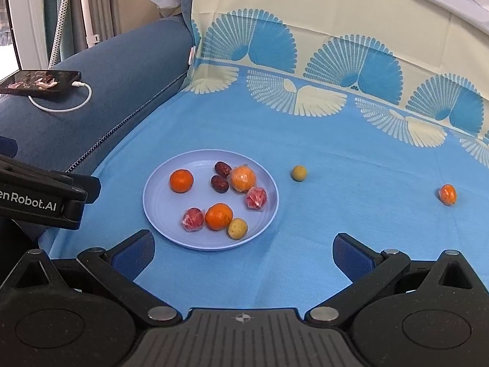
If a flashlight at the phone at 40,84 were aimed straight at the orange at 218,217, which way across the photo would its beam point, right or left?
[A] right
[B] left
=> A
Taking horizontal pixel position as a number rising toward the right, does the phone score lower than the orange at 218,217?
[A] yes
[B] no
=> A
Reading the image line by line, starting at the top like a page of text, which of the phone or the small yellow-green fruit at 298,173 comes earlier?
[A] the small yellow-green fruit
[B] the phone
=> B
